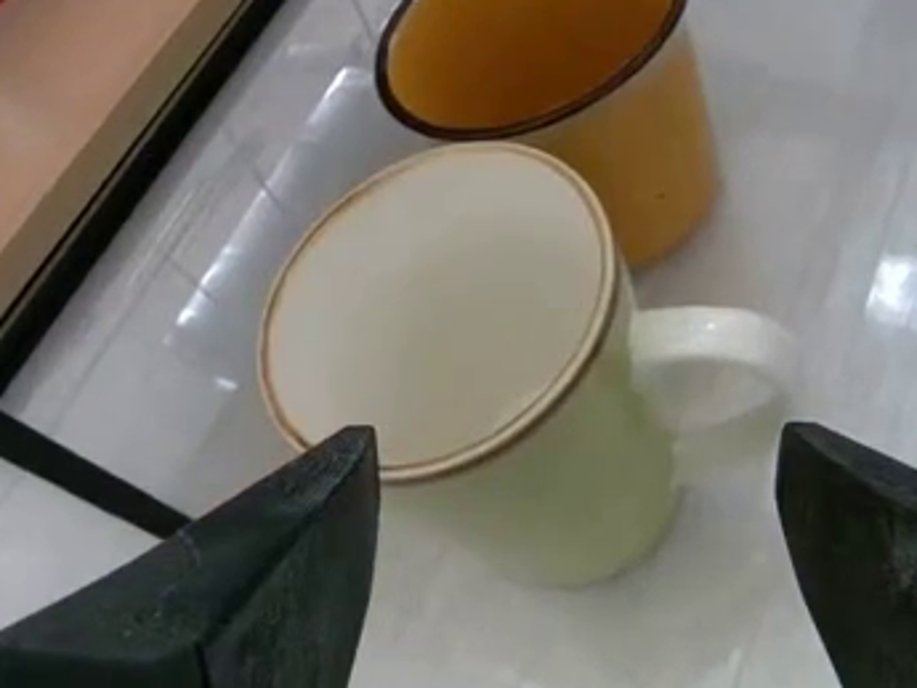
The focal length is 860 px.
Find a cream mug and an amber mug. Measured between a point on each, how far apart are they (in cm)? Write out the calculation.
Cream mug: pixel (442, 320), depth ≈ 20.9 cm
Amber mug: pixel (548, 41), depth ≈ 34.9 cm
Difference in the image plane ≈ 11.9 cm
Depth difference = 34.9 - 20.9 = 14.0 cm
Distance = sqrt(difference in the image plane^2 + depth difference^2) = sqrt(11.9^2 + 14.0^2) = 18.4 cm
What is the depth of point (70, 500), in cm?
38.9
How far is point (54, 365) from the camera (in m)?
0.445
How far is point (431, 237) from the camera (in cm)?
22.4
